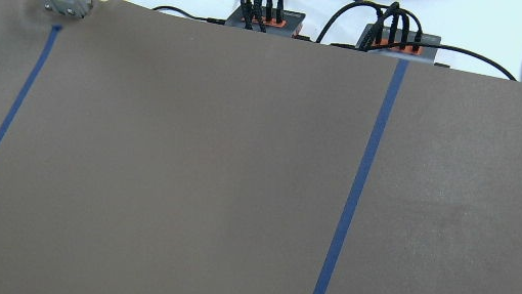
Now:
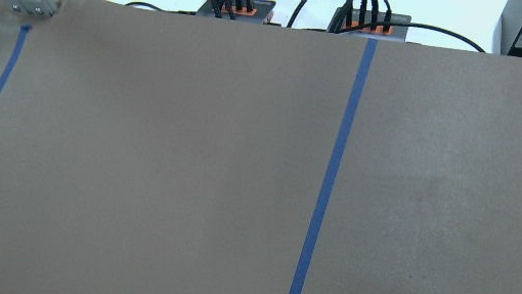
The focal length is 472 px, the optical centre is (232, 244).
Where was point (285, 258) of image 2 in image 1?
[303, 276]
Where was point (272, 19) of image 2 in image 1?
[301, 32]
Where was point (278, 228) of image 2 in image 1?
[299, 245]
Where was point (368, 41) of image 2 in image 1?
[399, 61]
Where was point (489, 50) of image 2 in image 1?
[519, 78]
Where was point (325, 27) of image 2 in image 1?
[355, 43]
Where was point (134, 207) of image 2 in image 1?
[156, 214]
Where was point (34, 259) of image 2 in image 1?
[53, 260]
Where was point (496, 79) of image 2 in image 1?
out of view
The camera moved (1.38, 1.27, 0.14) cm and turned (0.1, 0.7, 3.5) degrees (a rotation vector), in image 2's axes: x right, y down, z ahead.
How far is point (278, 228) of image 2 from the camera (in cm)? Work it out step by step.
In image 1: (299, 245)
Lens distortion: small
Without the rotation = (299, 245) rotated by (-0.1, -0.7, -3.5) degrees = (293, 242)
Shift in x = 293 - 278 = 15 px
Pixels from centre = 293 - 232 = 61 px
Depth = (focal length * move right - pixels from centre * move ahead) / shift = (472 * 1.38 - 61 * 0.14) / 15 = (651.36 - 8.54) / 15 = 642.82 / 15 = 42.9 cm
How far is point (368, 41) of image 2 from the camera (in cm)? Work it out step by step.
In image 1: (399, 61)
Lens distortion: small
Without the rotation = (399, 61) rotated by (-0.1, -0.7, -3.5) degrees = (381, 53)
Shift in x = 381 - 368 = 13 px
Pixels from centre = 381 - 232 = 149 px
Depth = (focal length * move right - pixels from centre * move ahead) / shift = (472 * 1.38 - 149 * 0.14) / 13 = (651.36 - 20.86) / 13 = 630.5 / 13 = 48.5 cm
